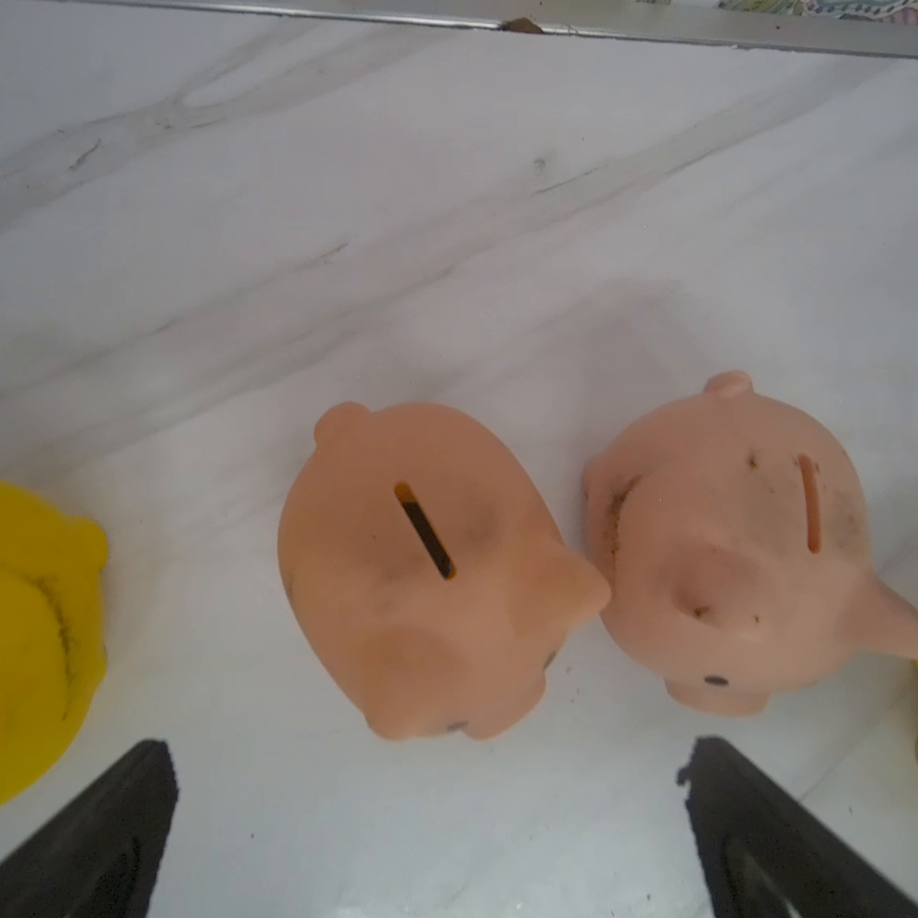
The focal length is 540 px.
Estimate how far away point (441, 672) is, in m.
0.153
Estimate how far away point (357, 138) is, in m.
0.282
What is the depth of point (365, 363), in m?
0.268
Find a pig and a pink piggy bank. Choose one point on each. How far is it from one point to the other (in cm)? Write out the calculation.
Pig: pixel (437, 584), depth: about 15.7 cm
Pink piggy bank: pixel (725, 504), depth: about 18.0 cm
Difference across the image: about 9.9 cm
Depth difference = 18.0 - 15.7 = 2.3 cm
Straight-line distance = sqrt(difference across the image^2 + depth difference^2) = sqrt(9.9^2 + 2.3^2) = 10.2 cm
